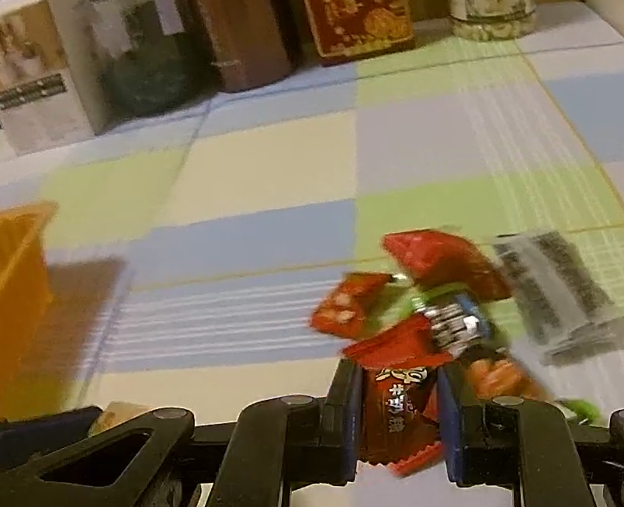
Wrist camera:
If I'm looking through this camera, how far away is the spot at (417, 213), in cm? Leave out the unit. 38.2
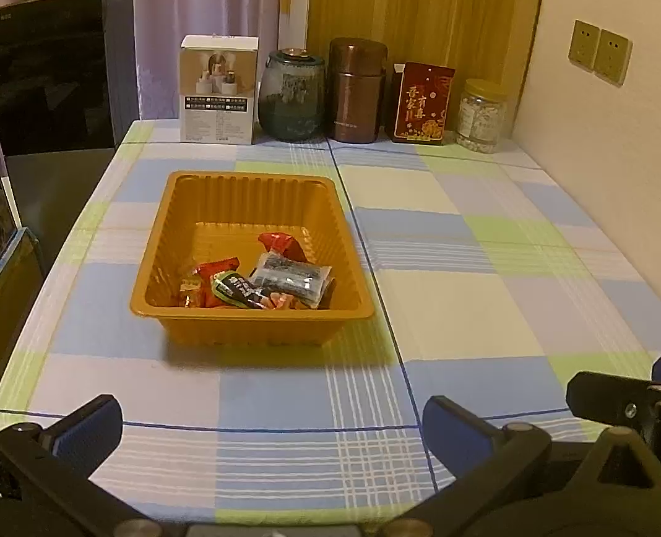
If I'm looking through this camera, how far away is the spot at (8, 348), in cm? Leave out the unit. 88.3
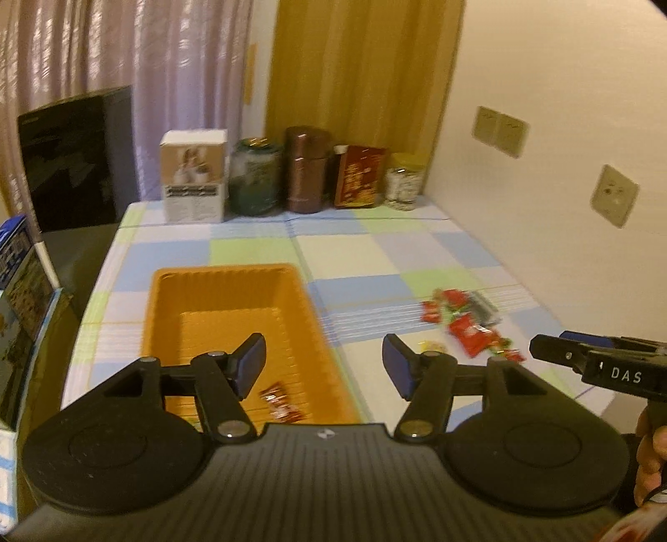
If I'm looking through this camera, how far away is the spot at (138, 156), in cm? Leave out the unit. 132.5
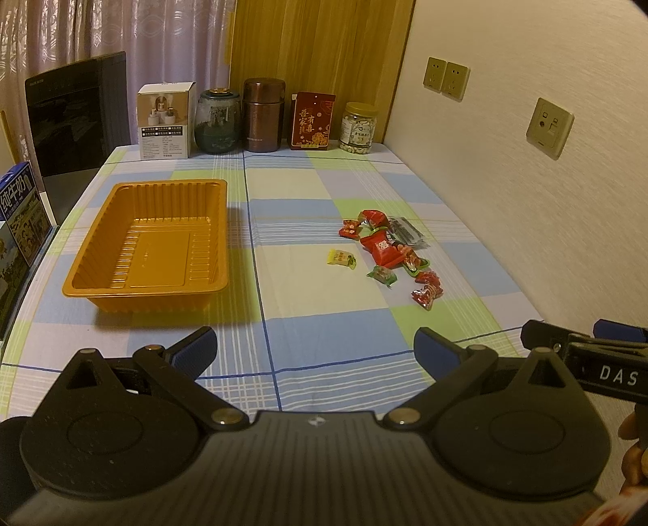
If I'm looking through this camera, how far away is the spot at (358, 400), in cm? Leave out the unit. 30.4
